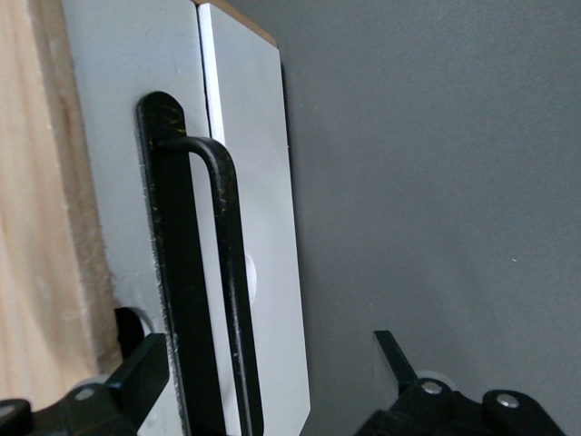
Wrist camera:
Q1. In the camera on the hand, the black handle located at 160,113 is how much up or down from the gripper center line?
A1. Up 11 cm.

Q2. Looking at the gripper, is the black handle located at 160,113 off to its left or its right?
A2. Left.

